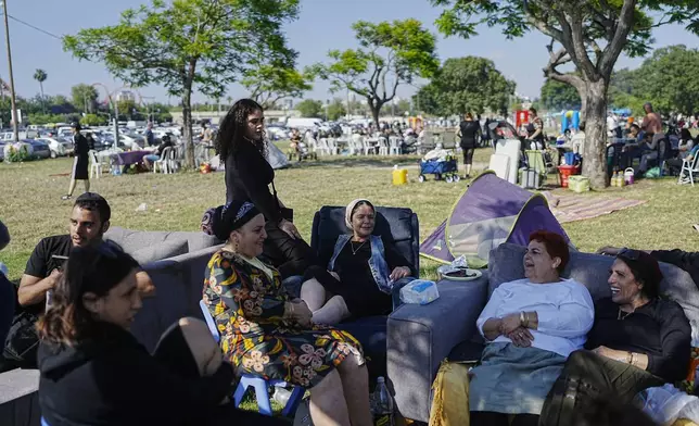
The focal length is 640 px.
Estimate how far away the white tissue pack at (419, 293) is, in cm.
357.6
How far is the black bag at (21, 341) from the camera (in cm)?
345.1
